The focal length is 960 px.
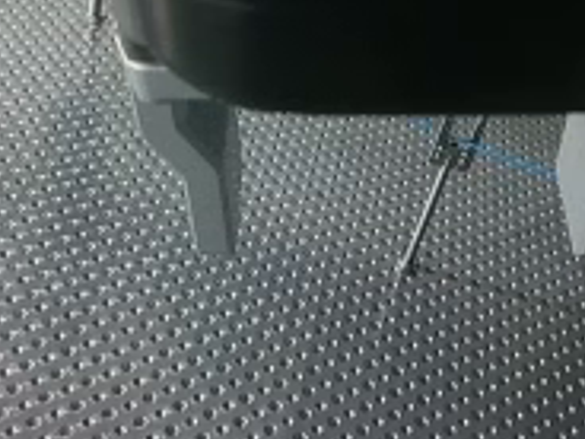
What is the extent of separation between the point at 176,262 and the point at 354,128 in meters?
0.270

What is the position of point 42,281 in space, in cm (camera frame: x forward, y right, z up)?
(68.1, -17.3, -4.3)

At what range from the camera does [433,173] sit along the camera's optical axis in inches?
35.14

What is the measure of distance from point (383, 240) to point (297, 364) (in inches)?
6.64

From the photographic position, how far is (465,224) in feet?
2.767

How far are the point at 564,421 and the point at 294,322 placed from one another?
0.676 feet

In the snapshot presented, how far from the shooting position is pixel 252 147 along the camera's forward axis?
0.856m

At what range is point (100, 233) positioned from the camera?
73.0 centimetres

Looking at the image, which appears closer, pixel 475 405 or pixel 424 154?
pixel 475 405

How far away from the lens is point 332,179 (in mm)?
848

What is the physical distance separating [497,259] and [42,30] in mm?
477

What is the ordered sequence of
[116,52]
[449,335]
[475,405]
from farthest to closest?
[116,52], [449,335], [475,405]

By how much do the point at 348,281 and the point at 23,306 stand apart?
24.3 cm

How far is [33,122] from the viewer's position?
0.815m

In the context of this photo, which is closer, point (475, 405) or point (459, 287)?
point (475, 405)

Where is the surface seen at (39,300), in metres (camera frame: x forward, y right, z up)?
(0.666, -0.172, -0.055)

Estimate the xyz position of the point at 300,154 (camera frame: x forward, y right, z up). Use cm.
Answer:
(86.8, 0.7, 5.9)

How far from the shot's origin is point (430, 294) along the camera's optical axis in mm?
761

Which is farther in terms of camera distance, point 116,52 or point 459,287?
point 116,52

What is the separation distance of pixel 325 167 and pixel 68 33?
11.26 inches

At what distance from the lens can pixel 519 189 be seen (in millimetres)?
904

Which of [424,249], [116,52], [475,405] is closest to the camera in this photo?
[475,405]

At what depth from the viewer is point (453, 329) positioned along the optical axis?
0.736 metres
